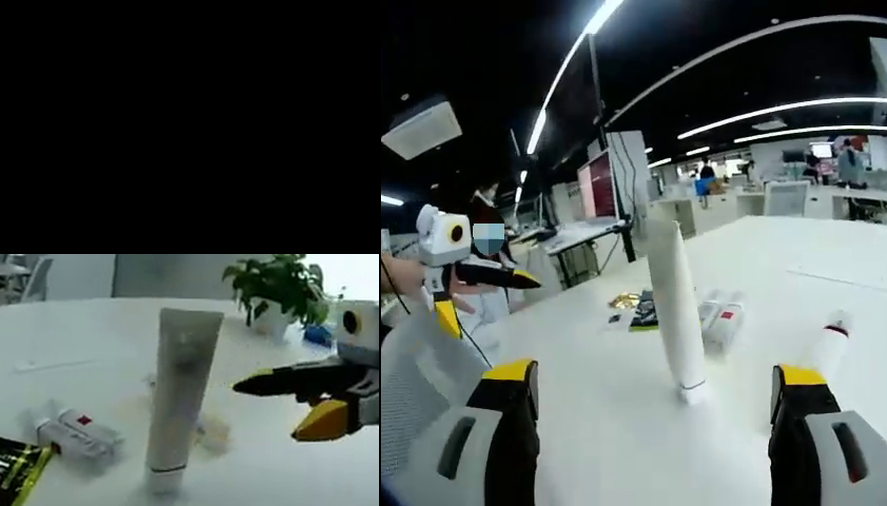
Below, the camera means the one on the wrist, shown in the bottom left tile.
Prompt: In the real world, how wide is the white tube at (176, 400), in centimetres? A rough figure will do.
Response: 4 centimetres

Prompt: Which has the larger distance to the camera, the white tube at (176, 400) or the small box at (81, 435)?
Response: the small box

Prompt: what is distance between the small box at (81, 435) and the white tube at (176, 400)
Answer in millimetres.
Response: 131 millimetres

